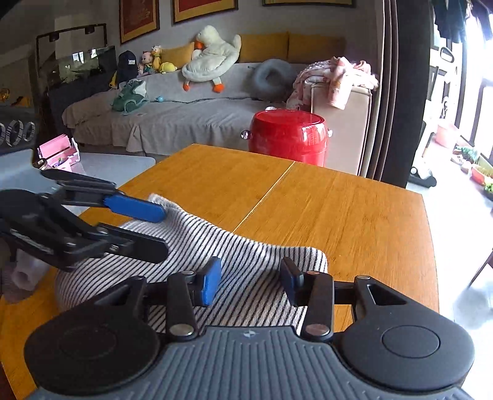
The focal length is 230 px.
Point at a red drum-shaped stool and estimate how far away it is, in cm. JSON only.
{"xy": [288, 137], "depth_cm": 63.0}
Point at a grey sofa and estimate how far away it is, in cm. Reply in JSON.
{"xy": [173, 114], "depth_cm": 130.5}
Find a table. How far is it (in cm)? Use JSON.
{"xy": [339, 209], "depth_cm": 32.6}
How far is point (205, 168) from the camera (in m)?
0.45
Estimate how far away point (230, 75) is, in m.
1.50
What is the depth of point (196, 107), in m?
1.33
